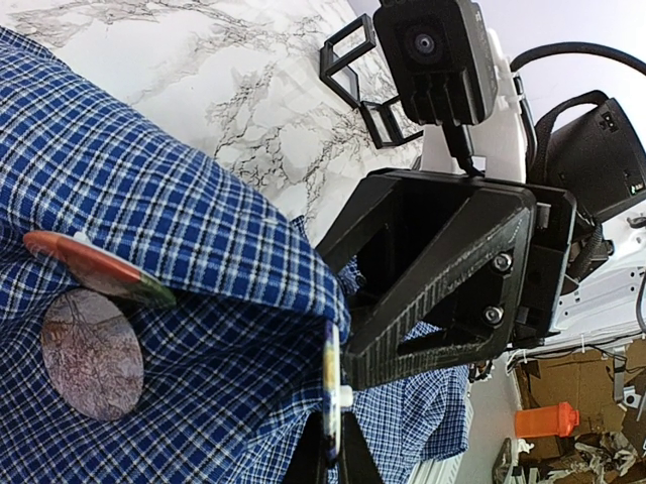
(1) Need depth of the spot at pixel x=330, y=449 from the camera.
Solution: The camera is 0.067 meters from the spot at pixel x=330, y=449.
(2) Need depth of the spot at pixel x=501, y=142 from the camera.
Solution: The camera is 0.132 meters from the spot at pixel x=501, y=142.
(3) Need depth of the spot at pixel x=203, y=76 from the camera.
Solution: The camera is 0.230 meters from the spot at pixel x=203, y=76.
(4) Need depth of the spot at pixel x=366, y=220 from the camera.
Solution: The camera is 0.128 meters from the spot at pixel x=366, y=220.
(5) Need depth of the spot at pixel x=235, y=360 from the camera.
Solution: The camera is 0.101 meters from the spot at pixel x=235, y=360.
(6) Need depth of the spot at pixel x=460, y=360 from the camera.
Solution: The camera is 0.108 meters from the spot at pixel x=460, y=360.
